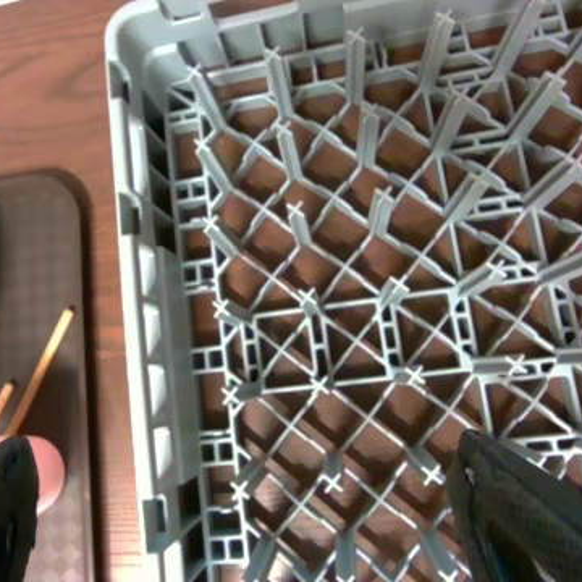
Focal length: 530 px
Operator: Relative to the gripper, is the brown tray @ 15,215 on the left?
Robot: Yes.
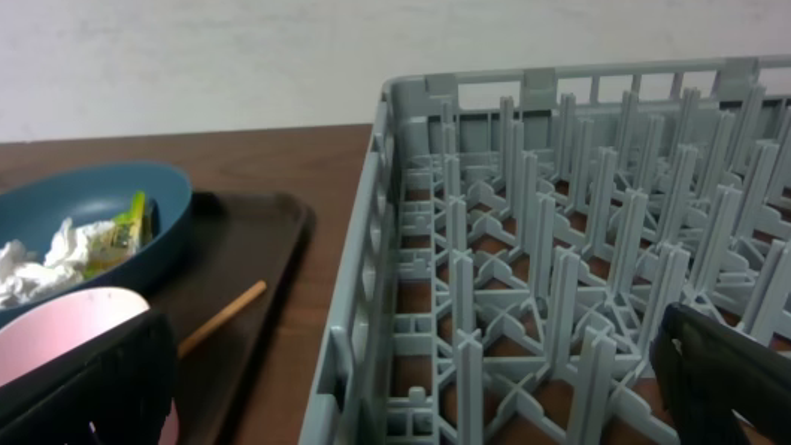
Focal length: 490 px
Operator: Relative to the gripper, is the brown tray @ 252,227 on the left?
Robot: Yes.
